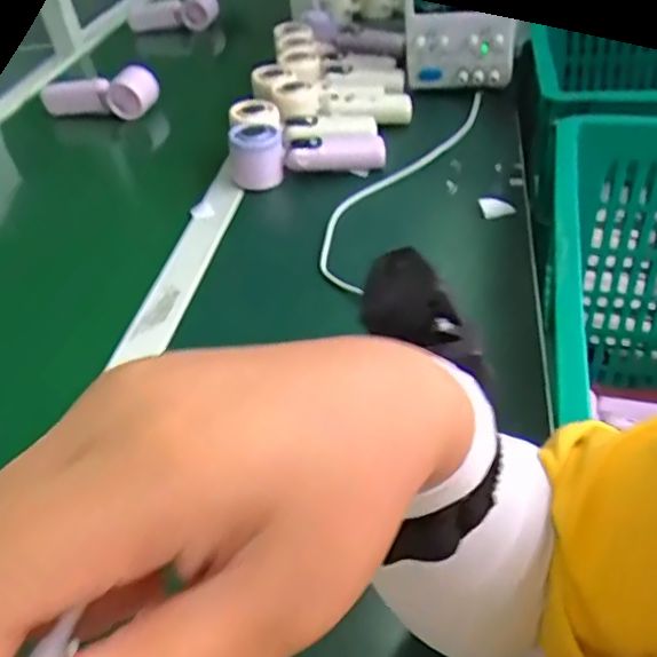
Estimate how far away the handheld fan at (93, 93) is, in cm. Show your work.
Edge pixels: (47, 112), (159, 86)
Real size ≈ 16.7 cm
Apparent size = √((159 - 47)² + (112 - 86)²) = 115 px
Focal length ≈ 650 px
Depth = focal length · real size / apparent size = 650 · 16.7 / 115 = 94.4 cm
